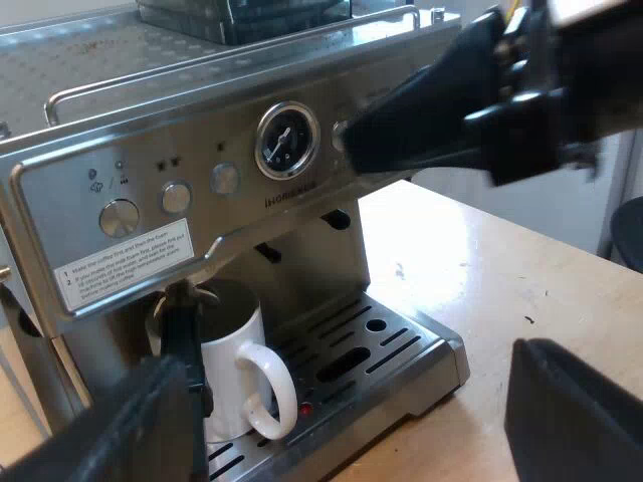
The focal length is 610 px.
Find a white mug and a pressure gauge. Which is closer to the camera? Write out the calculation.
White mug: at (242, 369), depth ≈ 42.1 cm
Pressure gauge: at (286, 146), depth ≈ 34.8 cm
Compare the depths: 34.8 < 42.1
Answer: pressure gauge
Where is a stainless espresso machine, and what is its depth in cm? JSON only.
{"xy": [182, 158], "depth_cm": 30.3}
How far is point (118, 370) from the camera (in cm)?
45.0
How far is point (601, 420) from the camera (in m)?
0.085
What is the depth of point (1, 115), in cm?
27.9
